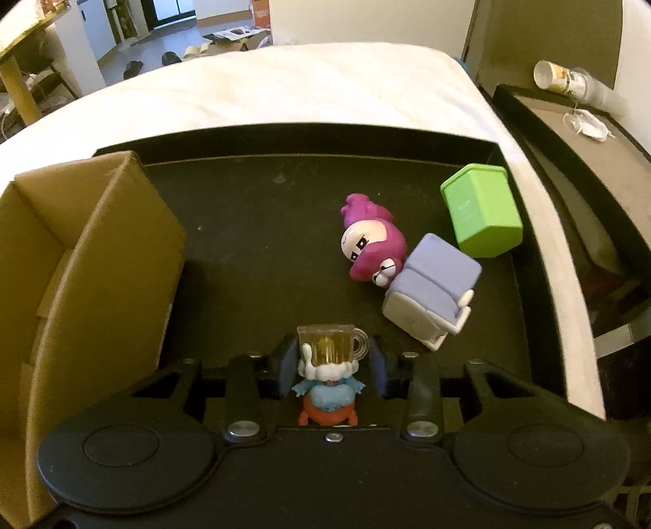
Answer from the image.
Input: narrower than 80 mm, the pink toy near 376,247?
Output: yes
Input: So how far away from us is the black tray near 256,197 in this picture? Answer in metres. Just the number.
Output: 0.232
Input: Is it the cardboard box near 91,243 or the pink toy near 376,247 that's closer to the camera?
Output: cardboard box
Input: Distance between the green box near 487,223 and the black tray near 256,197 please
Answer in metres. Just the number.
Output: 0.171
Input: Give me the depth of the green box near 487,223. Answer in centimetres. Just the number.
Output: 16.8
